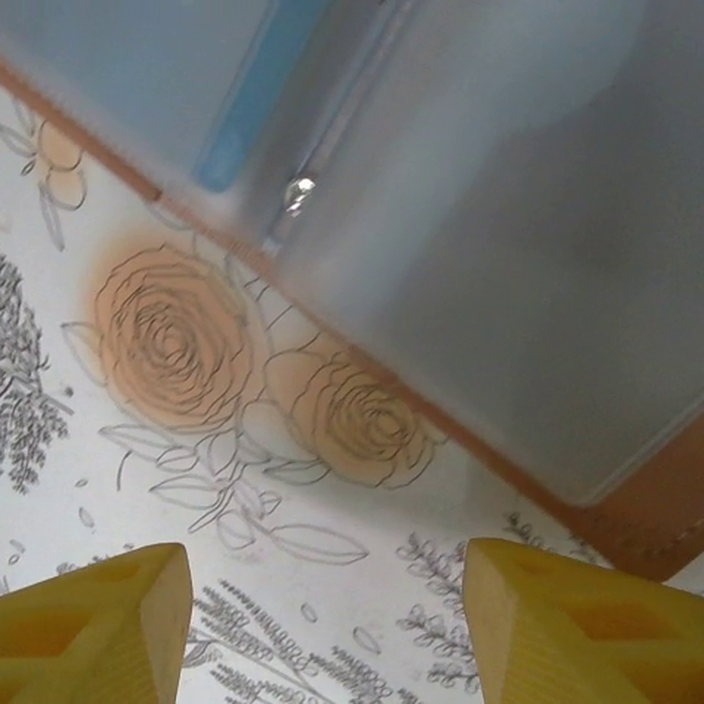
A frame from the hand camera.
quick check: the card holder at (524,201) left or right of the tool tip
right

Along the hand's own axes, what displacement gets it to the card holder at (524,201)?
0.028 m right; 0.056 m up; 0.014 m forward.

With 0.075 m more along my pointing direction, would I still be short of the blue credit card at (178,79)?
No.

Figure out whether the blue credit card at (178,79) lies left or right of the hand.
left

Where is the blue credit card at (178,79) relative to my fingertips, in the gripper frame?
0.025 m left; 0.073 m up; 0.039 m forward.

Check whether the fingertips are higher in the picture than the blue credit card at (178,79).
No.

